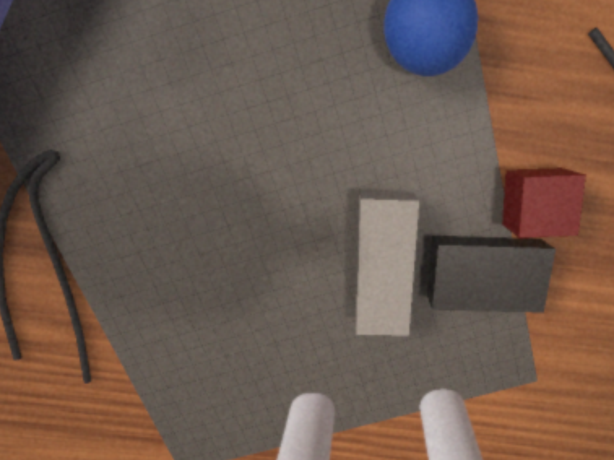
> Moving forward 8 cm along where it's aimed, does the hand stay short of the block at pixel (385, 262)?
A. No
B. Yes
B.
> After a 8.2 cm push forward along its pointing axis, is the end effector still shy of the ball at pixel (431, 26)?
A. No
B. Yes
B.
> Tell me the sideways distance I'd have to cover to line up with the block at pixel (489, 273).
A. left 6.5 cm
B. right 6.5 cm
B.
